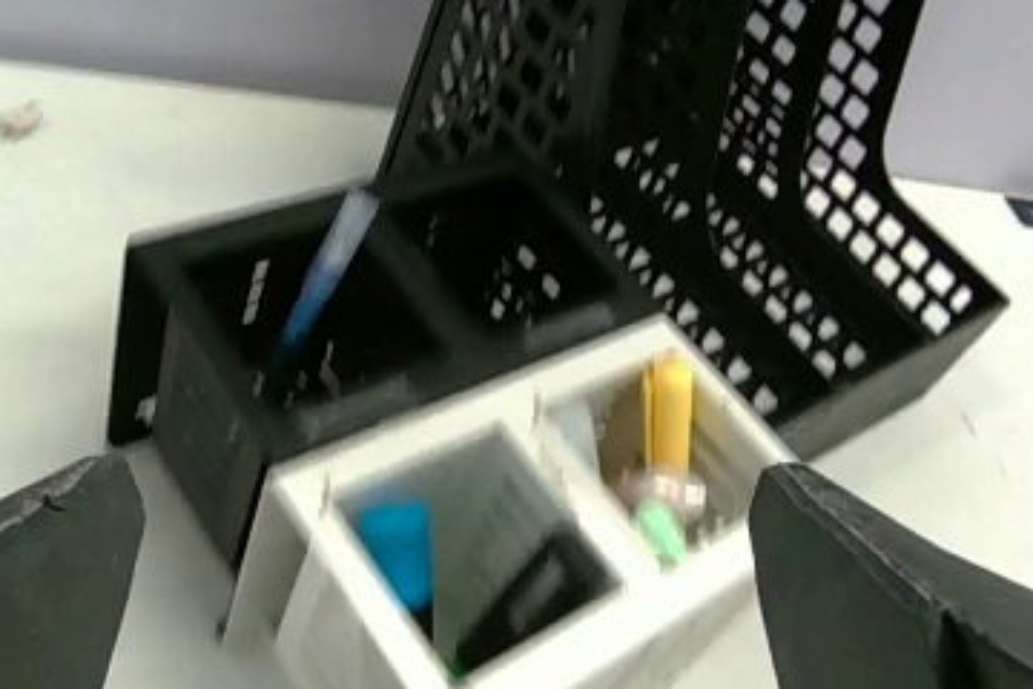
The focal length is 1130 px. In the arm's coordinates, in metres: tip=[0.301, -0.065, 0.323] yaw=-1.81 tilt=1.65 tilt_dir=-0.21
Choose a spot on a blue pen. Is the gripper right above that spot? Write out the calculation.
Blue pen: pixel (319, 277)
Going straight down, the gripper lands: below the picture
Offset right in the picture: about -0.002 m
Offset up in the picture: about 0.233 m
Picture right, in the arm's axes = (cos(yaw), sin(yaw)) = (cos(-1.81), sin(-1.81)) = (-0.237, -0.972)
Picture up, in the arm's axes = (-sin(yaw), cos(yaw)) = (0.972, -0.237)
Move = offset right * picture right + offset up * picture up = -0.002 * (-0.237, -0.972) + 0.233 * (0.972, -0.237) = (0.227, -0.053) m
Goal = tip + move = (0.301, -0.065) + (0.227, -0.053) = (0.528, -0.118) m
Distance to move = sqrt(0.227^2 + (-0.053)^2) = 0.233 m
Lined up (within 0.02 m)? 0.233 >= 0.02, so no
